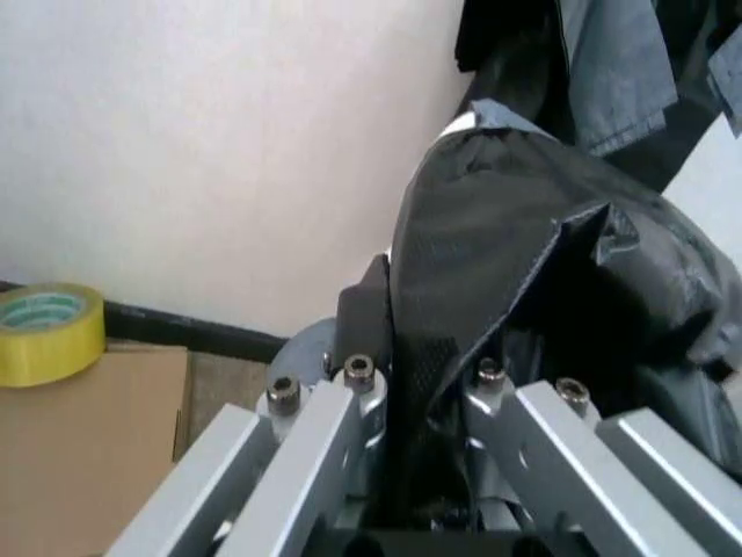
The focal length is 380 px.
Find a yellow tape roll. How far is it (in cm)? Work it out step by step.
Location: (52, 333)
Edge pixels: (52, 284), (52, 381)
Size in the image = 381 - 284 = 97 px
Physical size ≈ 11.1 cm
Distance from the camera = focal length · physical size / size in the image = 380 · 11.1 / 97 = 43.5 cm
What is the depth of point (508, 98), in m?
0.294
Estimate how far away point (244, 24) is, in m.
0.329
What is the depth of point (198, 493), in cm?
6.4
